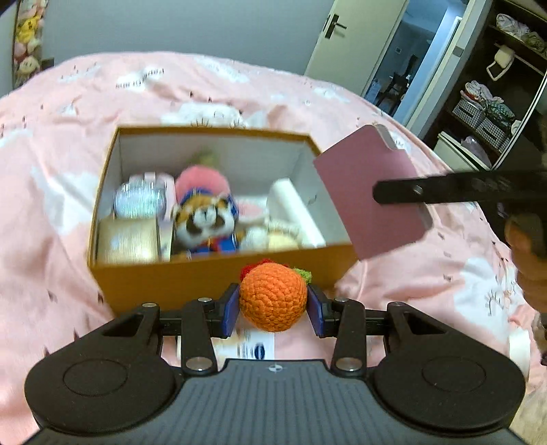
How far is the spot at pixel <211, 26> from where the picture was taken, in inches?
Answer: approx. 58.8 in
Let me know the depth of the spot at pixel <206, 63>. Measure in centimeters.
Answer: approx. 79.8 cm
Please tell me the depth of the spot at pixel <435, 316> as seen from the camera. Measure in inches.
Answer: approx. 10.1 in
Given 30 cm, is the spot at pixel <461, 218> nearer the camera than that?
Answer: no
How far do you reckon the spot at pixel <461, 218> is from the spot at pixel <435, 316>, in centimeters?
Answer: approx. 27.9 cm
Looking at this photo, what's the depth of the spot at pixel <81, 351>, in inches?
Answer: approx. 2.0 in
